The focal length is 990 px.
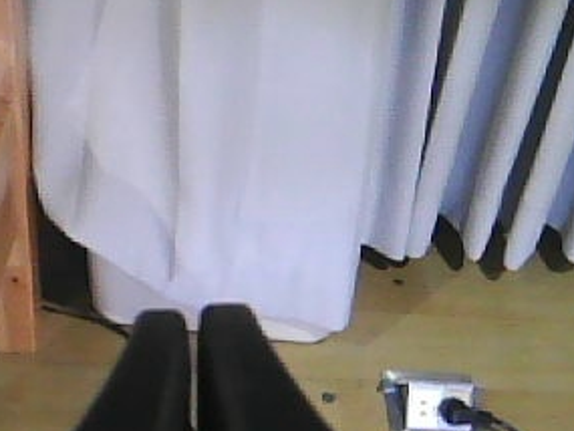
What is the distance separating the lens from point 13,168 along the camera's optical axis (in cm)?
110.9

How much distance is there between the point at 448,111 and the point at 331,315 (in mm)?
312

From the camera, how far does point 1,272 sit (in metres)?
1.09

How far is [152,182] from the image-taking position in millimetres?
1183

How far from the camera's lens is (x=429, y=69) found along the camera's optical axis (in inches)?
51.25

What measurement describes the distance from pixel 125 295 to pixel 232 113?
0.33 m

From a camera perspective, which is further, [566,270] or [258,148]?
[566,270]

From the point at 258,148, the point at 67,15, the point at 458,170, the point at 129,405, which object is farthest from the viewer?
the point at 458,170

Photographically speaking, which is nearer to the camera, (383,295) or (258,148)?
(258,148)

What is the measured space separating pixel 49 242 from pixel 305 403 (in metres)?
1.29

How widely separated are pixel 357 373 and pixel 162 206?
38.0 centimetres

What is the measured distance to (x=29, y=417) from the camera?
1264 millimetres

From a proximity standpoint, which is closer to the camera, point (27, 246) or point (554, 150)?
point (27, 246)

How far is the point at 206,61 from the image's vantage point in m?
1.10

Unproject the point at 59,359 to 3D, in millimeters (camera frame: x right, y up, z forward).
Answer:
(-305, -194, 1342)

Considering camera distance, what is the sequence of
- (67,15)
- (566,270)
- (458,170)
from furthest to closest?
1. (566,270)
2. (458,170)
3. (67,15)

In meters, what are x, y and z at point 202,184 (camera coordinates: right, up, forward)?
(-0.100, 0.037, 1.179)

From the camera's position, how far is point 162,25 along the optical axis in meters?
1.09

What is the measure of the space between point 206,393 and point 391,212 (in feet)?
4.48

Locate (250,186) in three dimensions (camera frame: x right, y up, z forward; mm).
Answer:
(-44, 35, 1221)

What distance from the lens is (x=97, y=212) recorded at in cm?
118.0

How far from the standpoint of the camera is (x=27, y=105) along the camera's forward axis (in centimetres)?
111.9

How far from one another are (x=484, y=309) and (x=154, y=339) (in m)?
1.44
